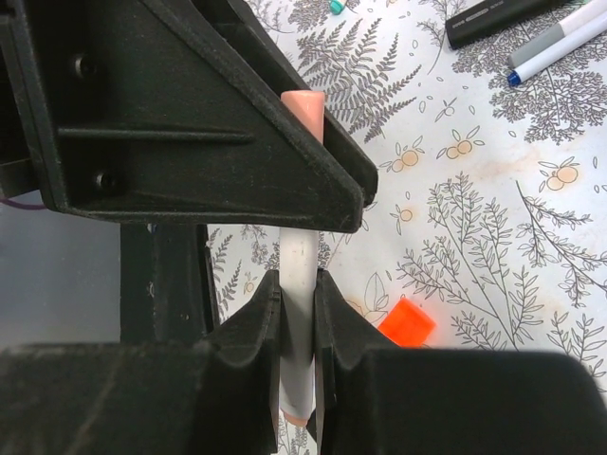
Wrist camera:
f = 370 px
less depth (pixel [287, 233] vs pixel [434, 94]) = Pixel [287, 233]
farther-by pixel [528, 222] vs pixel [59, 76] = 122mm
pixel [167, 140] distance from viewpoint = 99mm
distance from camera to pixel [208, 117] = 97mm
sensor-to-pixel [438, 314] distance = 224mm
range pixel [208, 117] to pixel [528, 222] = 193mm
